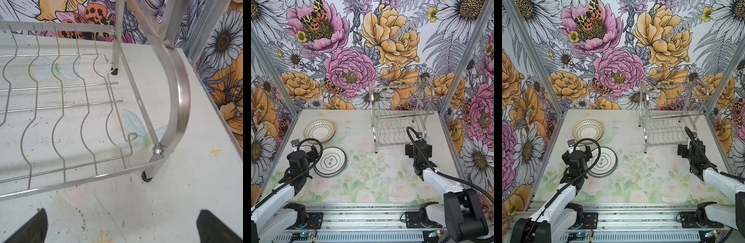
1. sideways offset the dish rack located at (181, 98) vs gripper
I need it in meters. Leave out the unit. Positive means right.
0.048
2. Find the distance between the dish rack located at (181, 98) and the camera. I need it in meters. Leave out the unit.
0.123
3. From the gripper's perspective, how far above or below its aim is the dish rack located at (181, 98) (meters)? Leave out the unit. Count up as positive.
0.055
